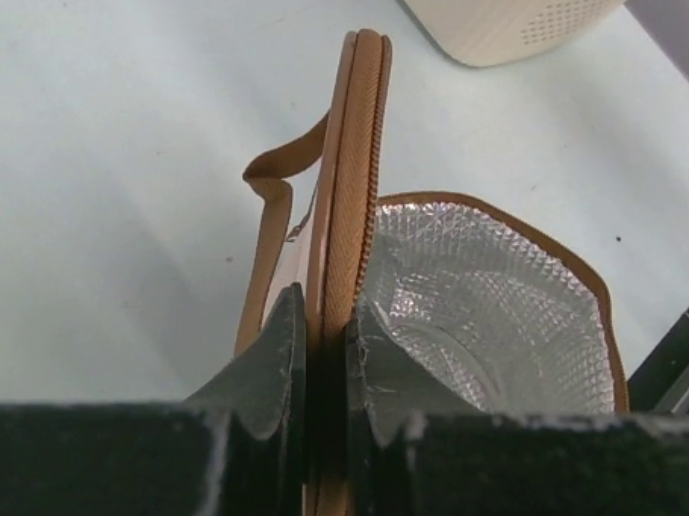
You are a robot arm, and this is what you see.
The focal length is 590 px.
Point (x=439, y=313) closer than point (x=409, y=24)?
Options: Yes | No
Yes
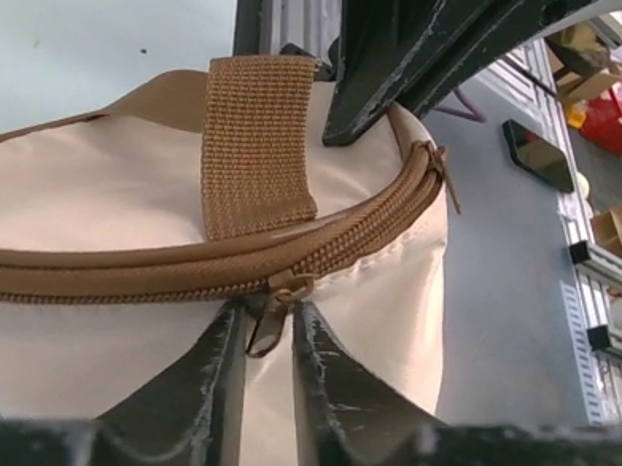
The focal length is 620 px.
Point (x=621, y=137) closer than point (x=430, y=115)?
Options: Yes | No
No
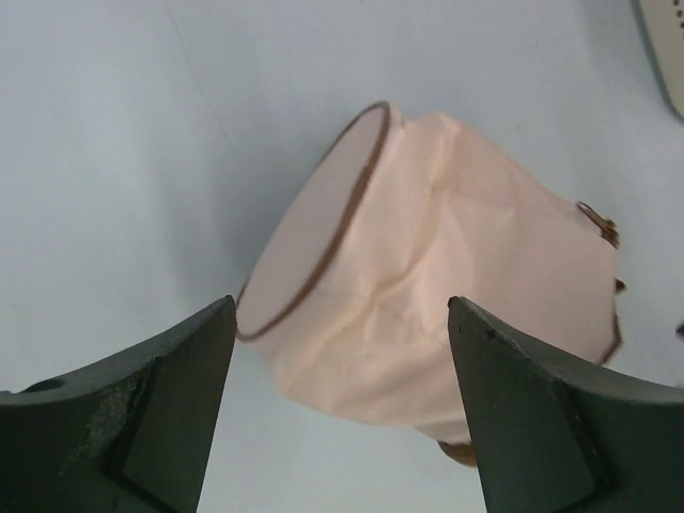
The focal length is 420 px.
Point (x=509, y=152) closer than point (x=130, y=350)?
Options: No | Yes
No
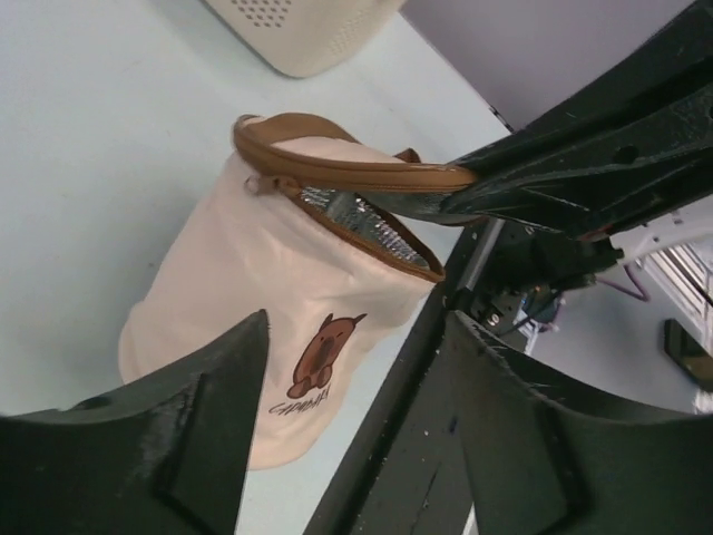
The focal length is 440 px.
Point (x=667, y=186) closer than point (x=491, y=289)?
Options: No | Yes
Yes
